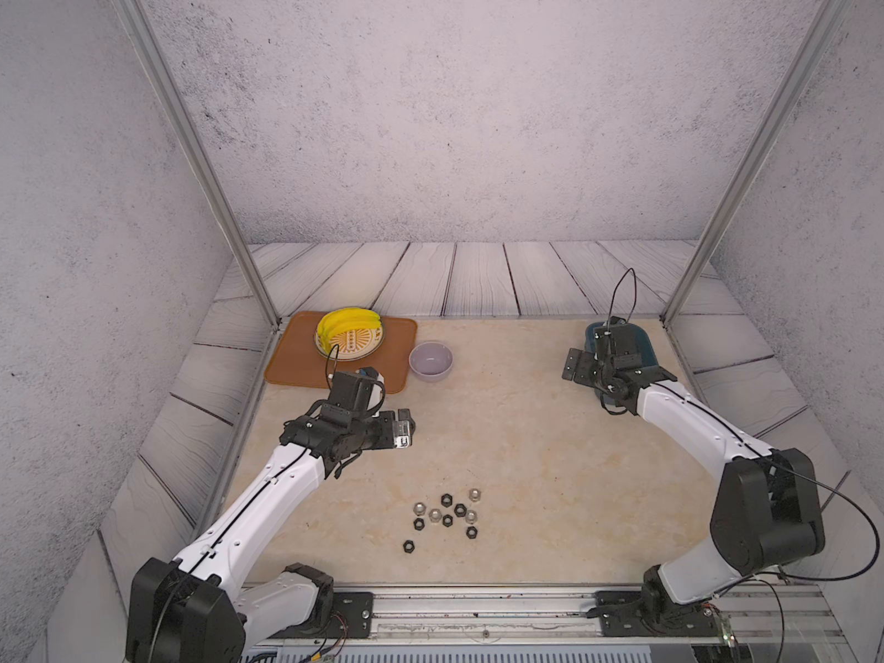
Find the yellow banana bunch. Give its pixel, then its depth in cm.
(331, 322), 115.1 cm
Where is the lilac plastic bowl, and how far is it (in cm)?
(429, 361), 109.0 cm
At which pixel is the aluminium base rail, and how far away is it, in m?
(554, 611), 0.757 m
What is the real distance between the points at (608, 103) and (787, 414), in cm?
72.3
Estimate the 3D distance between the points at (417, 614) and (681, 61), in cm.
113.2
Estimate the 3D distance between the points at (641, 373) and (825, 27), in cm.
69.0
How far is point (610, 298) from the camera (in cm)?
122.4
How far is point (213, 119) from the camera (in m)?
0.851
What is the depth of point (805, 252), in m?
0.791
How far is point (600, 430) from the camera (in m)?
0.993
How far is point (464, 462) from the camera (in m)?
0.938
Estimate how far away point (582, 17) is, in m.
0.731
